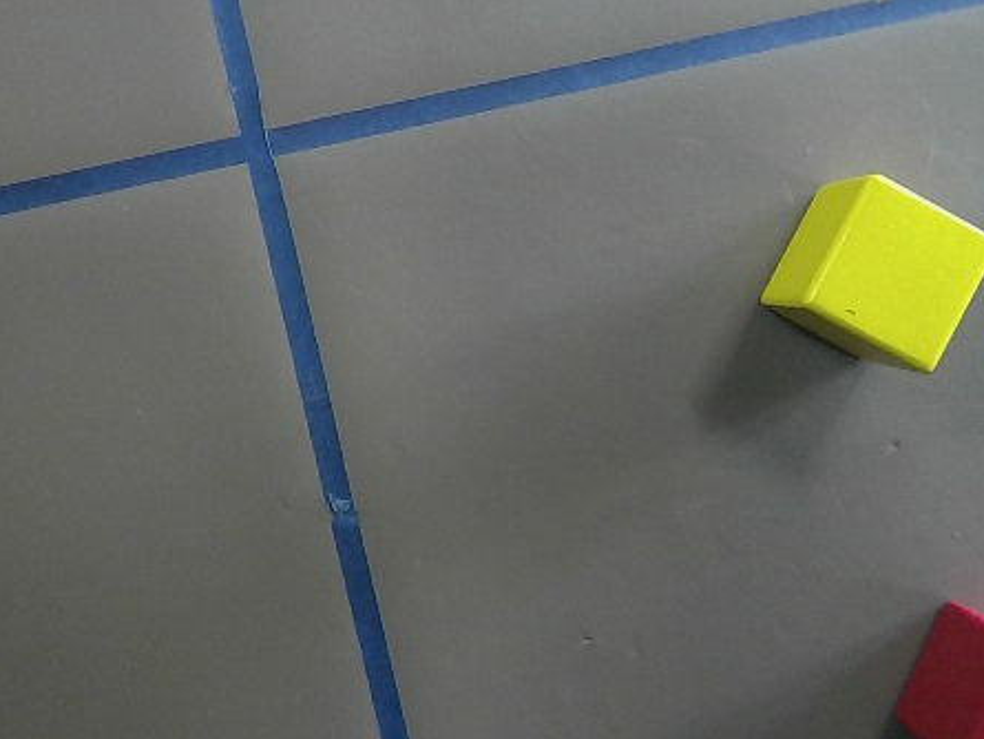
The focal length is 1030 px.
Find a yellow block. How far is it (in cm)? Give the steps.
Pixel: (881, 271)
Edge pixels: (799, 229), (961, 315)
Apparent span = √((961 − 799)² + (315 − 229)²) = 183 px
True span ≈ 6.1 cm
Distance from the camera = focal length × true span / apparent span = 1030 × 6.1 / 183 = 34.3 cm
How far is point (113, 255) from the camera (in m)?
0.364
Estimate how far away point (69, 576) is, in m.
0.366
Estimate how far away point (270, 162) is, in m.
0.366
